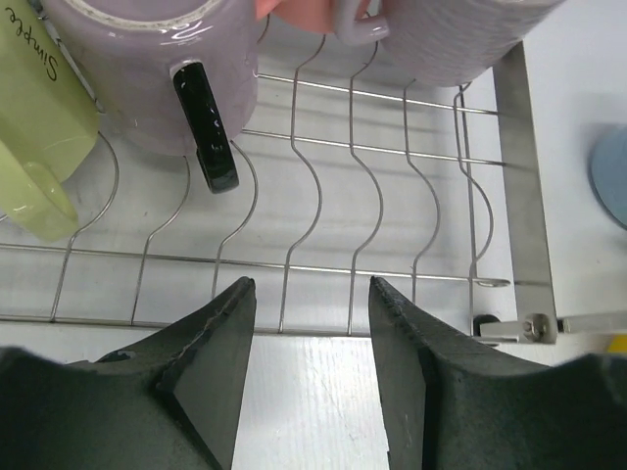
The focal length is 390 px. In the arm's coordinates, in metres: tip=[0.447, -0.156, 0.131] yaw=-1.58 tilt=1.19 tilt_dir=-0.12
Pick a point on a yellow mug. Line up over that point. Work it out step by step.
Yellow mug: at (49, 115)
Where the gripper would land: (275, 313)
Gap right in the image: about -0.113 m
Gap up in the image: about 0.072 m
Image right, in the arm's axes = (cos(yaw), sin(yaw)) = (cos(-1.58), sin(-1.58)) = (-0.009, -1.000)
Image up, in the arm's axes = (-sin(yaw), cos(yaw)) = (1.000, -0.009)
Move = gap right * image right + gap up * image up = -0.113 * (-0.009, -1.000) + 0.072 * (1.000, -0.009) = (0.073, 0.112) m
New position = tip + move = (0.447, -0.156) + (0.073, 0.112) = (0.520, -0.044) m
Distance to move = sqrt(0.073^2 + 0.112^2) = 0.134 m
Lined up already (within 0.02 m)? 0.134 >= 0.02, so no
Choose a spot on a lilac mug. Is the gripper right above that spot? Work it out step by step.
Lilac mug: at (149, 56)
Where the gripper would land: (275, 313)
Gap right in the image: about -0.068 m
Gap up in the image: about 0.079 m
Image right, in the arm's axes = (cos(yaw), sin(yaw)) = (cos(-1.58), sin(-1.58)) = (-0.009, -1.000)
Image up, in the arm's axes = (-sin(yaw), cos(yaw)) = (1.000, -0.009)
Move = gap right * image right + gap up * image up = -0.068 * (-0.009, -1.000) + 0.079 * (1.000, -0.009) = (0.080, 0.067) m
New position = tip + move = (0.447, -0.156) + (0.080, 0.067) = (0.527, -0.089) m
Distance to move = sqrt(0.080^2 + 0.067^2) = 0.104 m
Lined up (within 0.02 m)? 0.104 >= 0.02, so no
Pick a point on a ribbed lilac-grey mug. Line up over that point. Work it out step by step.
Ribbed lilac-grey mug: at (445, 41)
Where the gripper would land: (275, 313)
Gap right in the image: about 0.082 m
Gap up in the image: about 0.150 m
Image right, in the arm's axes = (cos(yaw), sin(yaw)) = (cos(-1.58), sin(-1.58)) = (-0.009, -1.000)
Image up, in the arm's axes = (-sin(yaw), cos(yaw)) = (1.000, -0.009)
Move = gap right * image right + gap up * image up = 0.082 * (-0.009, -1.000) + 0.150 * (1.000, -0.009) = (0.149, -0.083) m
New position = tip + move = (0.447, -0.156) + (0.149, -0.083) = (0.596, -0.239) m
Distance to move = sqrt(0.149^2 + (-0.083)^2) = 0.171 m
Lined up already (within 0.02 m)? 0.171 >= 0.02, so no
